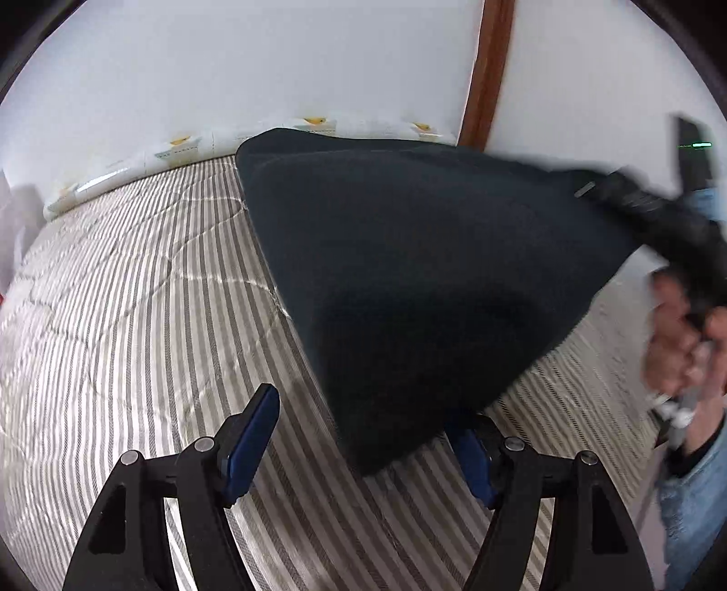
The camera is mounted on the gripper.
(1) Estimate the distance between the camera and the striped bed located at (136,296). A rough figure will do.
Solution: Somewhere near 17cm.
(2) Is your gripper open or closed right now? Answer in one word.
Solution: Open
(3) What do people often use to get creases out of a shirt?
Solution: An iron
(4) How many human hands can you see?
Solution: One hand
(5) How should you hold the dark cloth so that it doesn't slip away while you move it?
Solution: Pinch a fold firmly
